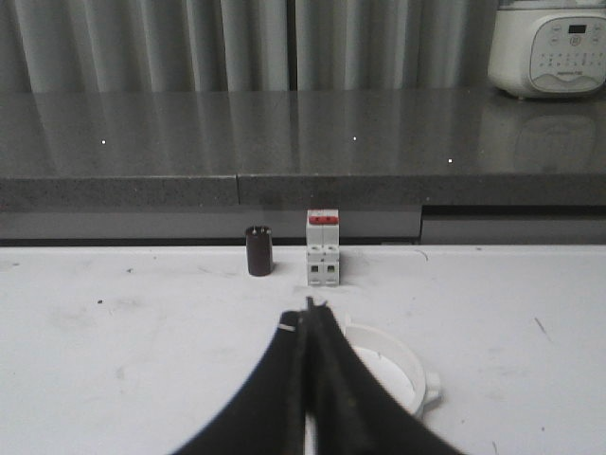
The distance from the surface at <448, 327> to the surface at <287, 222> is 0.24 meters.
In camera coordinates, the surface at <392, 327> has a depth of 0.45 meters.
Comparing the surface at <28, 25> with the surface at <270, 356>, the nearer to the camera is the surface at <270, 356>.
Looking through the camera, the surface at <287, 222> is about 0.59 meters away.
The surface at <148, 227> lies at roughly 0.60 meters from the camera.
